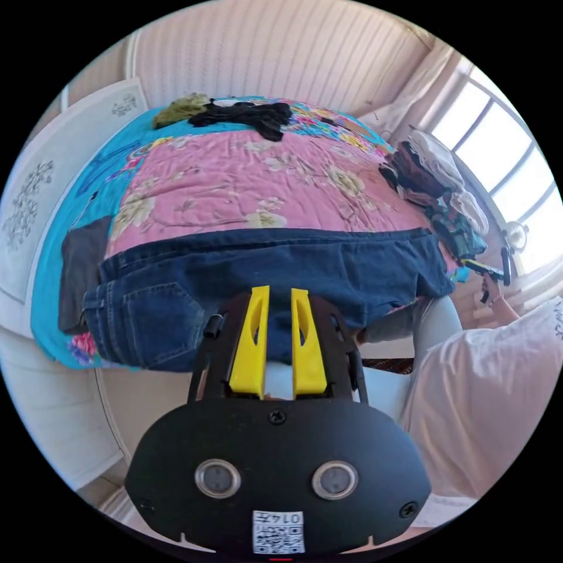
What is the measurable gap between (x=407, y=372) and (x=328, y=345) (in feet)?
1.640

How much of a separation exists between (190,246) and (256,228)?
0.142 m

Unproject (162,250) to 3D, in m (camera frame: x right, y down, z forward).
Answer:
(-0.233, -0.072, 0.260)

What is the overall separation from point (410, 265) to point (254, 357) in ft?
1.745

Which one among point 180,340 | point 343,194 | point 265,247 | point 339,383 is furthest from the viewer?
point 343,194

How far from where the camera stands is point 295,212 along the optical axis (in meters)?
0.388

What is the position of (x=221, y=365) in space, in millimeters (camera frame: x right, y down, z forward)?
(-28, 35, 67)

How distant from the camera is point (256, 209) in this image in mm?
358

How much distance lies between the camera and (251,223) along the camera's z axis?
0.344m

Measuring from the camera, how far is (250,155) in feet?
1.459

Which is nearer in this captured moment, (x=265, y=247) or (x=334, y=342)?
(x=334, y=342)

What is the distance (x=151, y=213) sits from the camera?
0.993 ft

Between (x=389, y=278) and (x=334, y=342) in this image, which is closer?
(x=334, y=342)

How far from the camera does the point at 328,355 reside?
7.3 centimetres

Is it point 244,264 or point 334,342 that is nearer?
point 334,342

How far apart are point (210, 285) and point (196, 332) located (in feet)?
0.273

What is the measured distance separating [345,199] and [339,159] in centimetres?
28.2

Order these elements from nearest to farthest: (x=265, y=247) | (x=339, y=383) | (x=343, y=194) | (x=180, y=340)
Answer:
(x=339, y=383) → (x=180, y=340) → (x=265, y=247) → (x=343, y=194)

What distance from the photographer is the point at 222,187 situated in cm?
36.6

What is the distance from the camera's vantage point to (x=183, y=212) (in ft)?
1.049

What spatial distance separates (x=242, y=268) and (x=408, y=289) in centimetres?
45.4

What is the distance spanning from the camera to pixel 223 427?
0.041 meters

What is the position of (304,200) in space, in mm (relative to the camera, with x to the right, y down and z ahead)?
(55, -243, 418)
